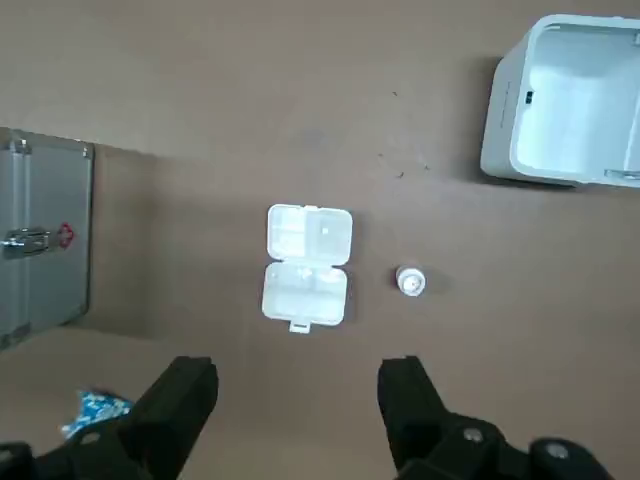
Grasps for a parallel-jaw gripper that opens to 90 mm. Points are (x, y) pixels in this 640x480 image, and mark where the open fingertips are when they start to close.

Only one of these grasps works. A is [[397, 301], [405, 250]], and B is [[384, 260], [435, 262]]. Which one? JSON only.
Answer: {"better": "A", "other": "slips"}

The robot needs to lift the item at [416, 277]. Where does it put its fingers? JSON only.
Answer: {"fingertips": [[388, 277], [429, 277]]}

